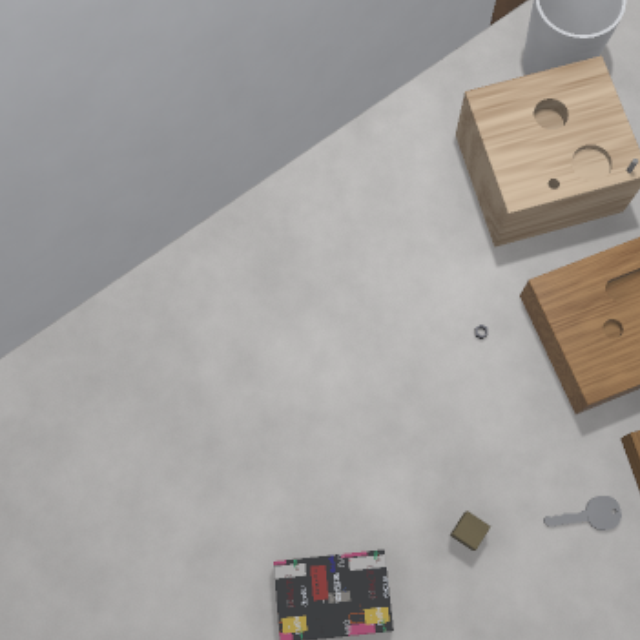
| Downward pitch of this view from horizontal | 72° |
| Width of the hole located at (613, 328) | 1.5 centimeters |
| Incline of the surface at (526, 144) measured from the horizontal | 0° |
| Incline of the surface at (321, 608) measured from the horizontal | 0° |
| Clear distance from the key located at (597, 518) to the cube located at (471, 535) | 4.3 centimeters |
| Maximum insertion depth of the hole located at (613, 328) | 0.7 centimeters |
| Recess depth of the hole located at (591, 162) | 0.6 centimeters |
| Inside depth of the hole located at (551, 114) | 1.4 centimeters |
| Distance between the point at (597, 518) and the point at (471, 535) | 9.8 centimeters |
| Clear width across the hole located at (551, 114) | 2.6 centimeters |
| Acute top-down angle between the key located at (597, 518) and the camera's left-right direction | 7° |
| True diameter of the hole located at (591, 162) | 3.0 centimeters |
